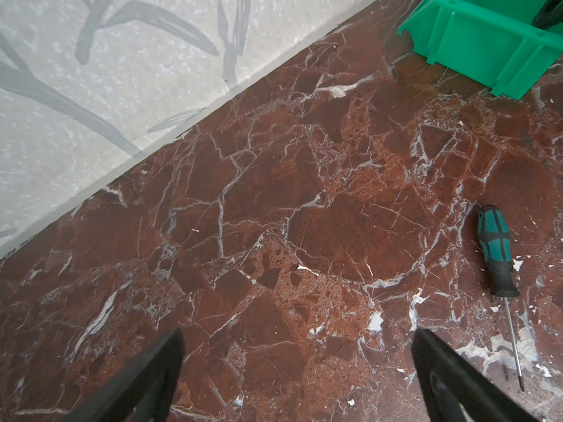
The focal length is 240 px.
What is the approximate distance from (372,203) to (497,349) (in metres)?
0.181

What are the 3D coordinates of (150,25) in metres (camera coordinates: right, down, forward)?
(-0.163, -0.219, 0.311)

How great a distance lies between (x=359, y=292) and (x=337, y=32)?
0.370 meters

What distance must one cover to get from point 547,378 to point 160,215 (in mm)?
477

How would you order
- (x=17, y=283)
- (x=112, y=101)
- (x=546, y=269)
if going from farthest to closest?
(x=17, y=283)
(x=112, y=101)
(x=546, y=269)

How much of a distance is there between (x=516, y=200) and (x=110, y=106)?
21.26 inches

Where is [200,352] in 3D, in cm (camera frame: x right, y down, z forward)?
(-9.7, 16.1, 29.8)

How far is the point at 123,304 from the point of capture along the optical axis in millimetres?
345

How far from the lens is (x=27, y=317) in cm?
38.3

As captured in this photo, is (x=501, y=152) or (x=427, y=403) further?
(x=501, y=152)

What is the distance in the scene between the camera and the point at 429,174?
0.914ft

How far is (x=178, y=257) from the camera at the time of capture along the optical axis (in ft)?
1.121

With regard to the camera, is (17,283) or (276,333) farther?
(17,283)

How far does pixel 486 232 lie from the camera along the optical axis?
0.228 m

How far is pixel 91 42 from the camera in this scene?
300 mm

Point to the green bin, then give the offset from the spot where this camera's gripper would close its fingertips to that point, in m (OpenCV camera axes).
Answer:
(491, 48), offset (0.229, -0.221, 0.154)

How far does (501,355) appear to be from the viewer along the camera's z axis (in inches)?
8.48

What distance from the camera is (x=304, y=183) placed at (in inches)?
12.60
